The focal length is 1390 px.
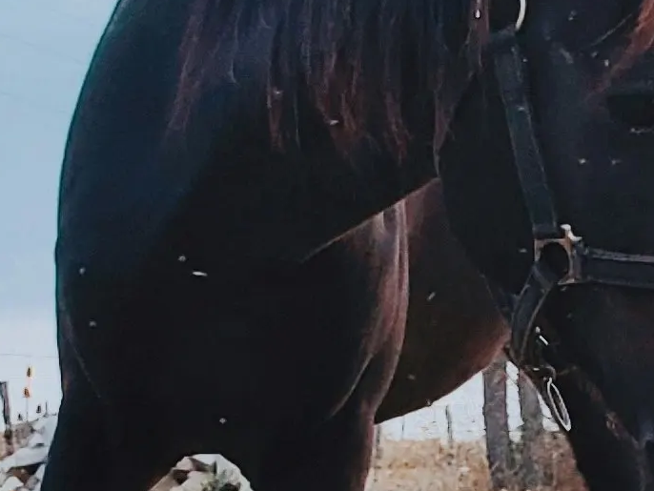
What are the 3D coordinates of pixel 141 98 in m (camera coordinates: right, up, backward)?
(-0.28, 0.22, -2.12)

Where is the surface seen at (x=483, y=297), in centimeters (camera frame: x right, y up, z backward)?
(35, -12, -312)

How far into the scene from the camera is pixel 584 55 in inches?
63.5

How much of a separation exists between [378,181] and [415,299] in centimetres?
110

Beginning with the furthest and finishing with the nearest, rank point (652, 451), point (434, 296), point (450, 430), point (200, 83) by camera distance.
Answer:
point (450, 430)
point (434, 296)
point (200, 83)
point (652, 451)

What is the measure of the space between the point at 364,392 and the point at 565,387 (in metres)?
0.35

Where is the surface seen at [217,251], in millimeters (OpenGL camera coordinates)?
(-158, -8, -2004)

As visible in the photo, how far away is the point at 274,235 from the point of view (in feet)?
6.54

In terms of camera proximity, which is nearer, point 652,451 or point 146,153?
point 652,451

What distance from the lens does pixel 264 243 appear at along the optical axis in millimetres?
2001

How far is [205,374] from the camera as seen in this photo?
6.75 ft

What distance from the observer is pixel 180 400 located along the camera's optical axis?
2.07 meters

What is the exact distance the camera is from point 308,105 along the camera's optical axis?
1884 millimetres

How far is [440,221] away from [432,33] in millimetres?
1199

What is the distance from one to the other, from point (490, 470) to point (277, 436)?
6621 mm

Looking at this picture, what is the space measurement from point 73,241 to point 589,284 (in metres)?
0.86

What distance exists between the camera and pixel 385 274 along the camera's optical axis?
222 cm

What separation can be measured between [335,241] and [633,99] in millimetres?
621

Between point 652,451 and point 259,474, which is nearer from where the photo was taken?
point 652,451

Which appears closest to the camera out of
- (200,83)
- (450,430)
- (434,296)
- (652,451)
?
(652,451)

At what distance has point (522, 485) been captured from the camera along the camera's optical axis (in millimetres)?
8555

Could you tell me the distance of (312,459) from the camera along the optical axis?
7.23ft
